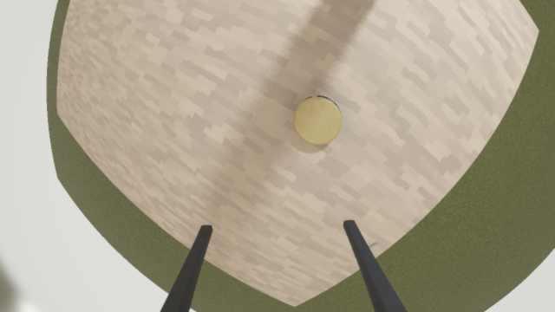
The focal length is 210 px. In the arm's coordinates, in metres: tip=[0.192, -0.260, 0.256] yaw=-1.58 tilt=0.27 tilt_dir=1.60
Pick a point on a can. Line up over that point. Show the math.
Can: at (317, 120)
Going straight down, the gripper lands at: (315, 120)
Error right in the image ≈ 0.004 m
Error up in the image ≈ 0.002 m
Image right, in the arm's axes = (cos(yaw), sin(yaw)) = (cos(-1.58), sin(-1.58)) = (-0.009, -1.000)
Image up, in the arm's axes = (-sin(yaw), cos(yaw)) = (1.000, -0.009)
Move = error right × image right + error up × image up = 0.004 × (-0.009, -1.000) + 0.002 × (1.000, -0.009) = (0.002, -0.004) m
Goal = tip + move = (0.192, -0.260) + (0.002, -0.004) = (0.194, -0.264) m
Distance to move = √(0.002² + (-0.004)²) = 0.004 m
Lined up to begin with (within 0.02 m)? 0.004 < 0.02, so yes
